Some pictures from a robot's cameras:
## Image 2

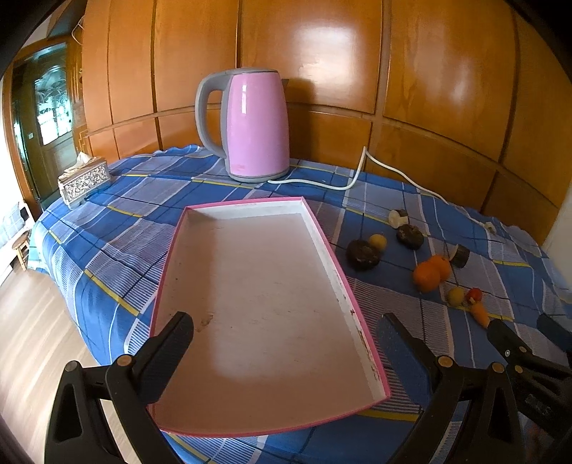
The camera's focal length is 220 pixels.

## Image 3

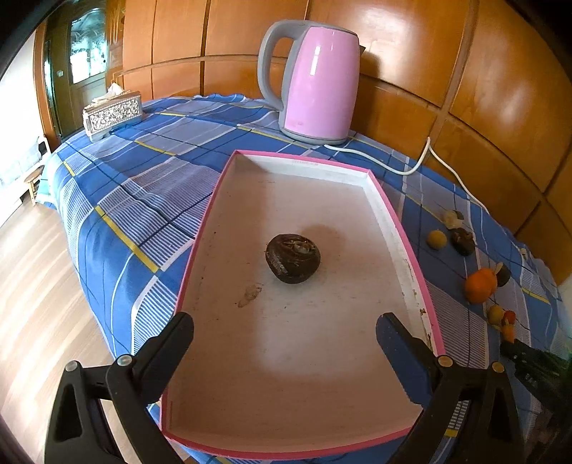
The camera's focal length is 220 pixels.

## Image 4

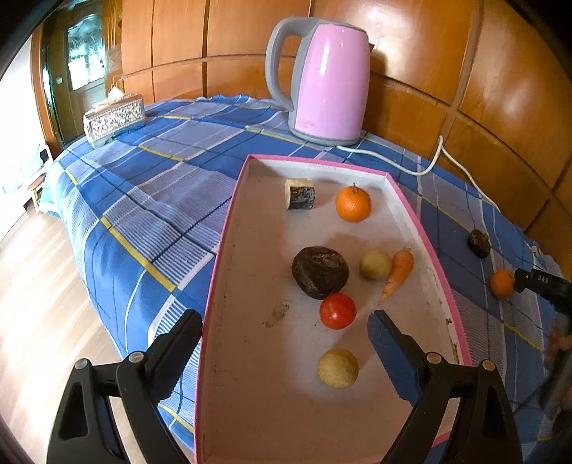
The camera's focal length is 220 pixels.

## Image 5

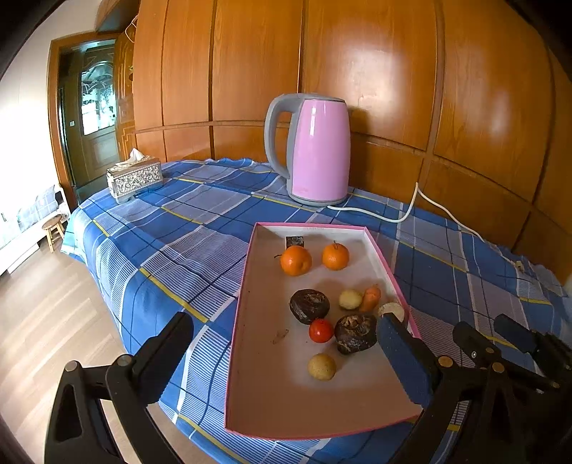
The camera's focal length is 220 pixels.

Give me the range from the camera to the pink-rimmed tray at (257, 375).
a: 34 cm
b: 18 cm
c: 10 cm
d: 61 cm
b
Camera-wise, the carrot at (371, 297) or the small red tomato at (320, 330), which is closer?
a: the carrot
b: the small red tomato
b
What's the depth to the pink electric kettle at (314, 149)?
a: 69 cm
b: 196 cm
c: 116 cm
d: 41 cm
d
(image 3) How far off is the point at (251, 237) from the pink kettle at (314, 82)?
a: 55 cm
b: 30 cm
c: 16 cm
b
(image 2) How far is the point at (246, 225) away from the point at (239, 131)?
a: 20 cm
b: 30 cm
a
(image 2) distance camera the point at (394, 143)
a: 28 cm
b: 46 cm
b
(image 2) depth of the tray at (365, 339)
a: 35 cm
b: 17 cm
b
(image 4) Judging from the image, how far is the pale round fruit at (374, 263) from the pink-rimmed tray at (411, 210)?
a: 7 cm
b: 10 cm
b
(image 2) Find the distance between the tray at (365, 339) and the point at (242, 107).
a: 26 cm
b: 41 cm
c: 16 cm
b
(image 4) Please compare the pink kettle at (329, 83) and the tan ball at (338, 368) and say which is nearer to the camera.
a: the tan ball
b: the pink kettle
a
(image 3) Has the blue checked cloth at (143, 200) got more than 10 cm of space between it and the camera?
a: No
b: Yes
b
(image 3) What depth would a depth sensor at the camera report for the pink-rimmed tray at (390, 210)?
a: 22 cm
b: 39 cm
a
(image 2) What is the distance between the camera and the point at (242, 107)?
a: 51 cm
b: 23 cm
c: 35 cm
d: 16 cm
c
